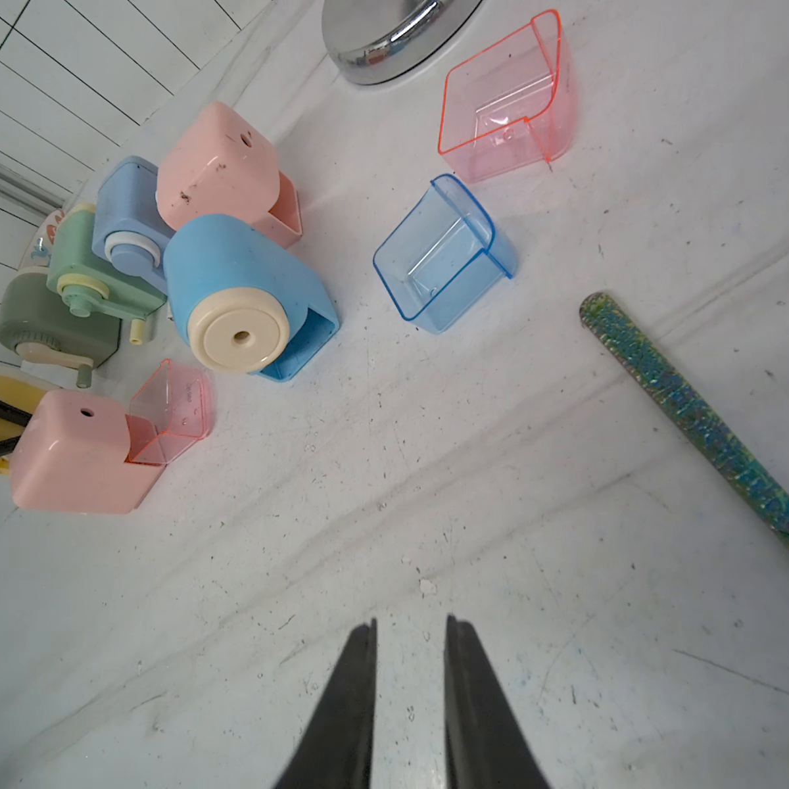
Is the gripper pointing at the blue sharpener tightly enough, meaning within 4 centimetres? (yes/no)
No

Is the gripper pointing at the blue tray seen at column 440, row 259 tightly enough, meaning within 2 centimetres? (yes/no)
No

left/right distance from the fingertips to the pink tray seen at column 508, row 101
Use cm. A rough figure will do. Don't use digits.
Right five centimetres

